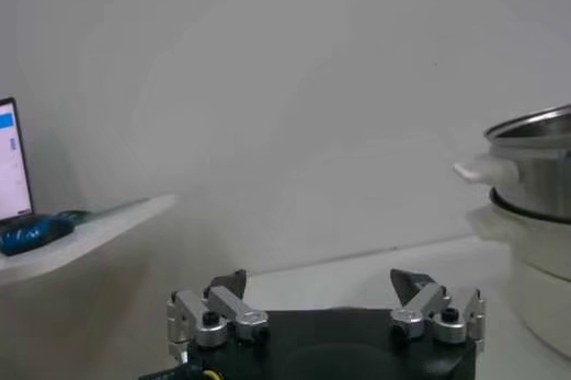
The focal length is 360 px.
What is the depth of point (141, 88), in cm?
72.2
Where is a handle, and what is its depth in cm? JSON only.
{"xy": [490, 171], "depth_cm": 34.2}
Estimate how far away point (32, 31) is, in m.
0.73
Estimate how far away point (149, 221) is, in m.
0.77
